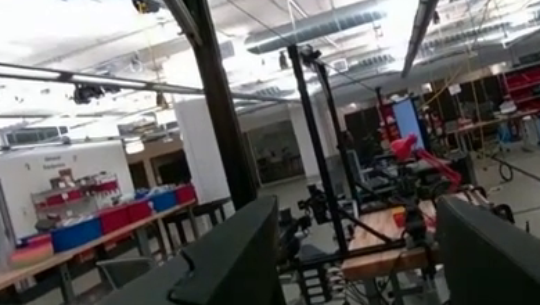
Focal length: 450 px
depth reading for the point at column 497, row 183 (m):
5.53
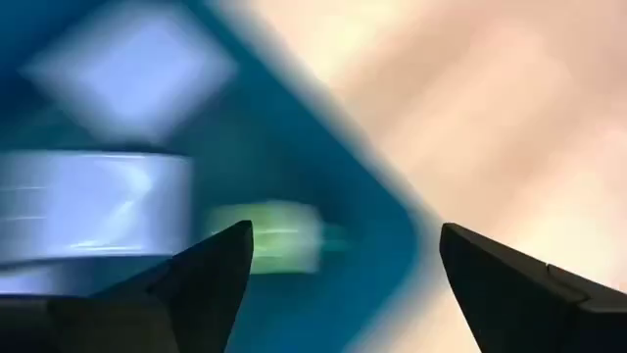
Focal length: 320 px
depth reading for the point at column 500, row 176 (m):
0.20
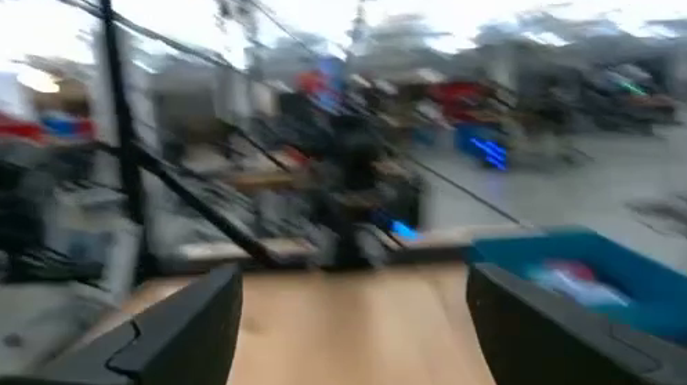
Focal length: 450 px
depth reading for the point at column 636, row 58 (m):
5.09
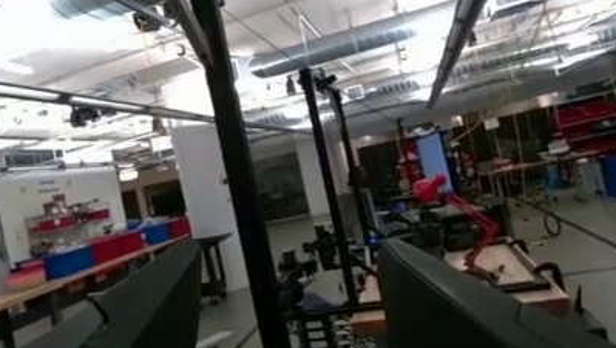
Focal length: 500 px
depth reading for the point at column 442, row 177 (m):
2.35
